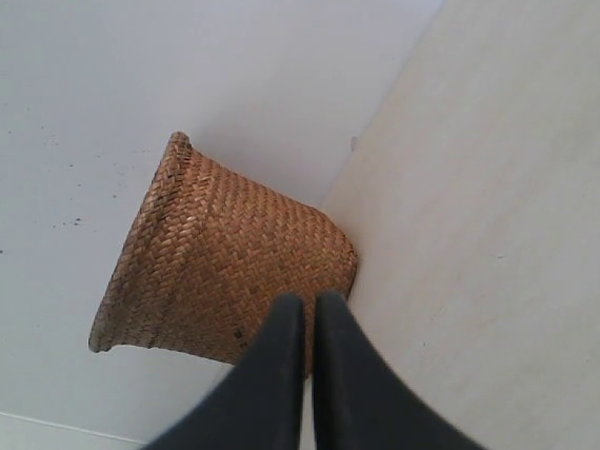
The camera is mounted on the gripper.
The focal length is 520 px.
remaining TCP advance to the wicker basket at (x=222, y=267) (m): 0.361
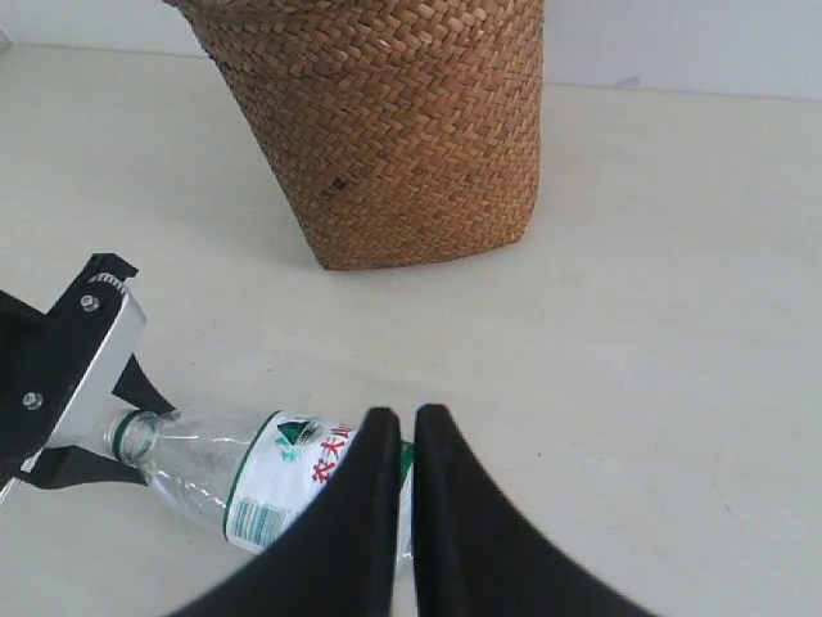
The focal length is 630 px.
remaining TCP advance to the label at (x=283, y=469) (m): 0.179
